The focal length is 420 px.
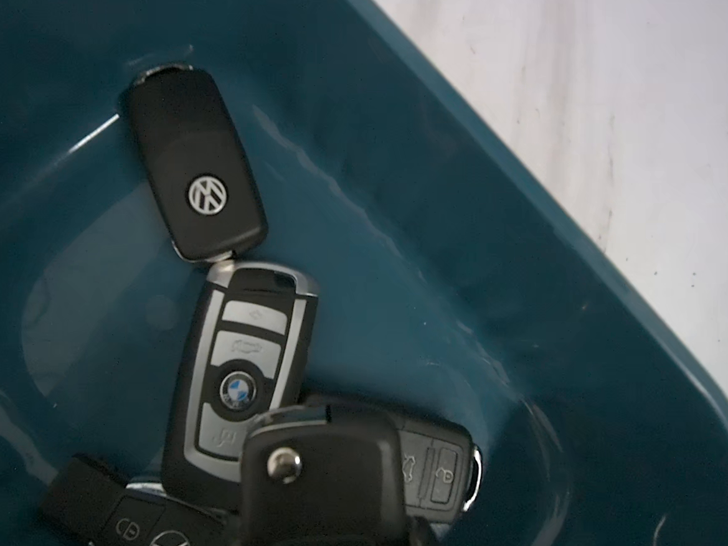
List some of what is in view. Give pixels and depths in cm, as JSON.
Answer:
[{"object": "Volkswagen key", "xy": [198, 175], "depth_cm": 13.1}, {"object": "BMW fob", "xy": [244, 370], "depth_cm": 12.4}, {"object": "storage box", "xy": [679, 455], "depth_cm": 12.2}]

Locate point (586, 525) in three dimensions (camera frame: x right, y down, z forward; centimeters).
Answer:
(7.7, 8.3, 15.1)

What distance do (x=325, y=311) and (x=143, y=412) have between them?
6.9 cm

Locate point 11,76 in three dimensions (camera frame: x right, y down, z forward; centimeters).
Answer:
(-10.2, -5.3, 11.4)

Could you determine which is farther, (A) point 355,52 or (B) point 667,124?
(B) point 667,124

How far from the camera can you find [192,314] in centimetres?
13.9

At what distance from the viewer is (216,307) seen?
12.6 centimetres

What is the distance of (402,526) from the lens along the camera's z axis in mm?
79

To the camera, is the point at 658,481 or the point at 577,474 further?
the point at 577,474

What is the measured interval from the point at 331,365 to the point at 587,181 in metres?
0.136

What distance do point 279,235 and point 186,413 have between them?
6.6 cm

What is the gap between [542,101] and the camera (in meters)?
0.197

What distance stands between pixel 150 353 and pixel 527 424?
0.139 m

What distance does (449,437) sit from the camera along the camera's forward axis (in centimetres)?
14.1

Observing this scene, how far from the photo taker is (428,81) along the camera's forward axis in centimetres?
11.2

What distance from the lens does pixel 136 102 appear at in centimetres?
13.1

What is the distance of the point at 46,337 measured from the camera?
0.410 ft

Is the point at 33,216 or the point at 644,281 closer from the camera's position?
the point at 33,216
